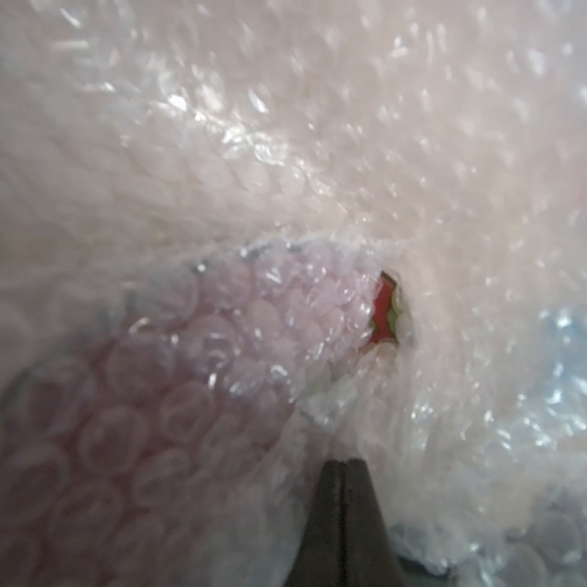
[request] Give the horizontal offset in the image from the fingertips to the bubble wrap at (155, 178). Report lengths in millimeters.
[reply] Best guess: 41 millimeters left.
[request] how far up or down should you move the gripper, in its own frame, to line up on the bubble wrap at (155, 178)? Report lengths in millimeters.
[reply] You'd move 76 millimeters up.
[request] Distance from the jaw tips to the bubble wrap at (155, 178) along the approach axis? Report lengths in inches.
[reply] That'd be 0.5 inches.
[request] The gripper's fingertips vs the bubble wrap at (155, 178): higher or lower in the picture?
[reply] The gripper's fingertips are lower in the picture.
